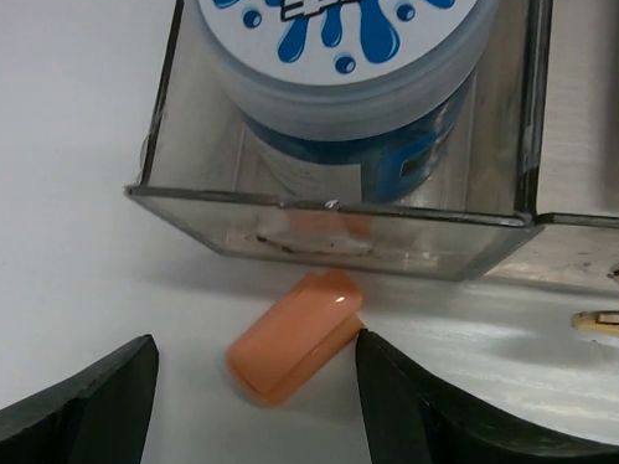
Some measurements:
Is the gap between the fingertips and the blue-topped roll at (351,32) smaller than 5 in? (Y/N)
Y
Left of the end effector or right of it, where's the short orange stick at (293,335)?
Right
